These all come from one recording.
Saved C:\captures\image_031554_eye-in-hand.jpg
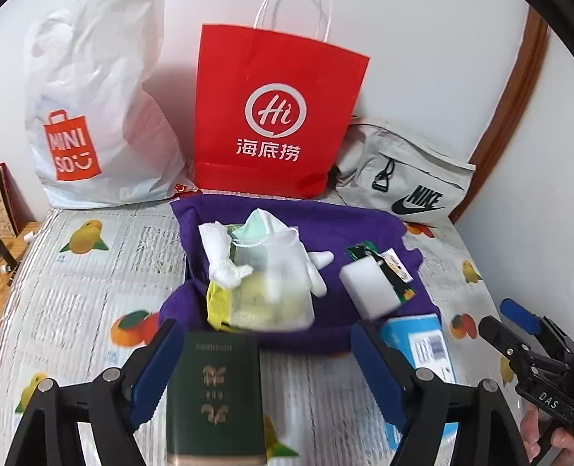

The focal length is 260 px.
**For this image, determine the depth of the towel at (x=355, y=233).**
around 42.2 centimeters

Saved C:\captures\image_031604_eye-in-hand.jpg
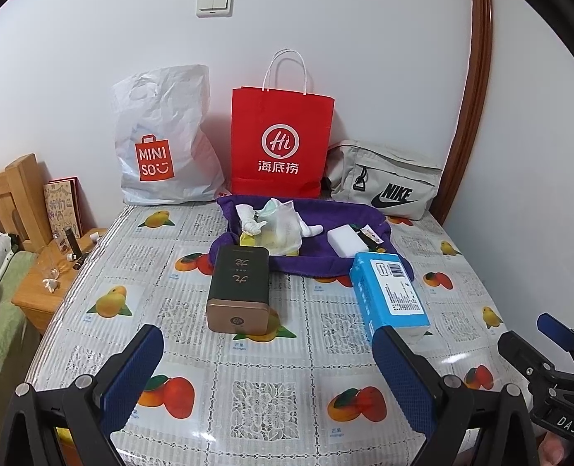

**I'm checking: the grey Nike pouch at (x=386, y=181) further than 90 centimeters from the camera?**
no

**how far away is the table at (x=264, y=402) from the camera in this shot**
around 25.2 centimeters

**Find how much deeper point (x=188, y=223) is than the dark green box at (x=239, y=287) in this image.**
around 19.7 centimeters

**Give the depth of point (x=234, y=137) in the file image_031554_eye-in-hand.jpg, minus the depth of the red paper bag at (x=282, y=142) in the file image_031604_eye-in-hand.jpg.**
-20.9 centimeters

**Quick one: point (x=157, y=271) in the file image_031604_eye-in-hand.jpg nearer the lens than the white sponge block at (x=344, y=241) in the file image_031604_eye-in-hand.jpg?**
yes

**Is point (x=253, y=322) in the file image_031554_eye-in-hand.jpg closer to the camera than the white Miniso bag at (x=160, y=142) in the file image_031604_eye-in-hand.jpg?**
yes

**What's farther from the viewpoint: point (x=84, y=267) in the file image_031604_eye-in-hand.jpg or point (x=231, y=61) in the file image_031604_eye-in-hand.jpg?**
point (x=231, y=61) in the file image_031604_eye-in-hand.jpg

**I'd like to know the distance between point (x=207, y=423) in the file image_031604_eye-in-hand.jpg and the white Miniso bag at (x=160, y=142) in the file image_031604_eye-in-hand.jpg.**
around 49.4 centimeters

